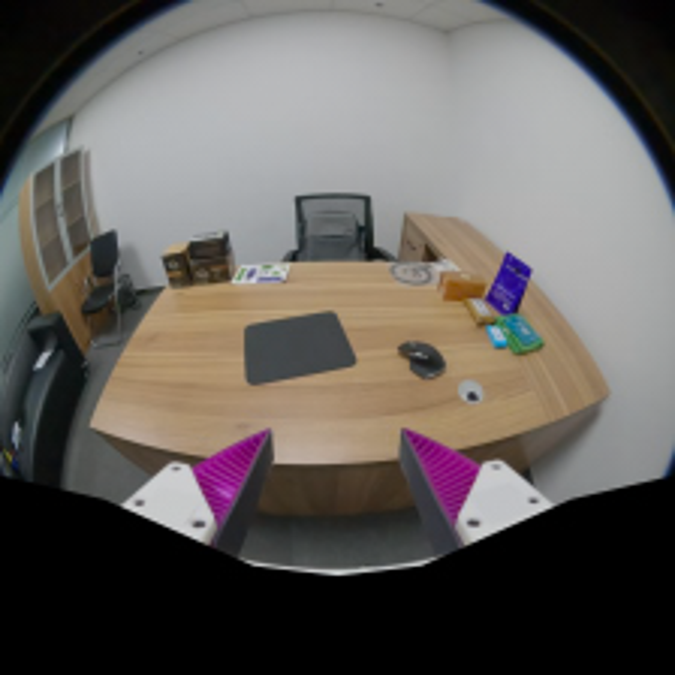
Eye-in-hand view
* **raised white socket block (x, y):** not in this picture
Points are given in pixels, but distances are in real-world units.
* **the point at x=179, y=200 ↔ the point at x=200, y=498 distance:** 228.8 cm
* **range to the point at x=447, y=173:** 164.3 cm
* **black office chair pixel:** x=329, y=230
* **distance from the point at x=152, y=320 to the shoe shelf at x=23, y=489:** not visible
* **the wooden desk at x=212, y=387 z distance from camera:** 54.3 cm
* **the dark grey mouse mat at x=293, y=351 to the point at x=489, y=146 dist:** 166.9 cm
